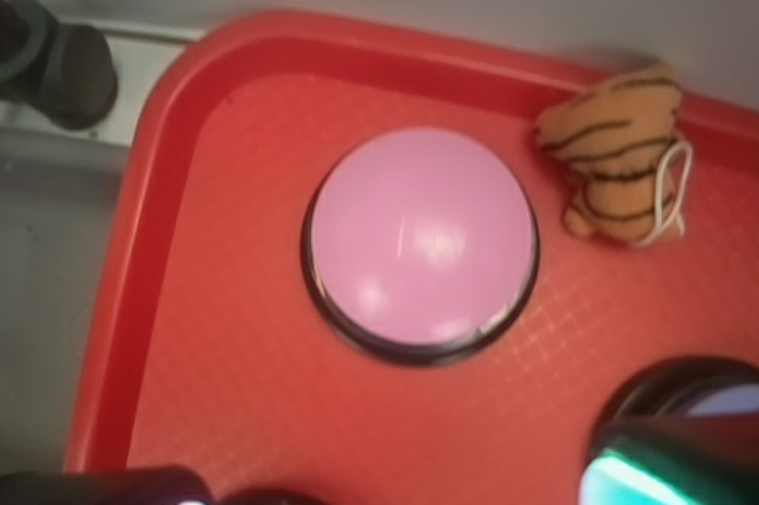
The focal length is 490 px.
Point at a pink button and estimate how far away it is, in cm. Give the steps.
Location: (420, 230)
Endpoints: (421, 128), (421, 361)
Span in pixels = 361 - 128 = 233 px
True span ≈ 7.4 cm
Distance = focal length · true span / span in pixels = 490 · 7.4 / 233 = 15.6 cm
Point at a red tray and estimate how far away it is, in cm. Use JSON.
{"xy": [217, 373], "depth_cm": 18.3}
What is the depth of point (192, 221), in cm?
18.4
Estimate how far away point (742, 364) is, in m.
0.169
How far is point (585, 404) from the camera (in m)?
0.181
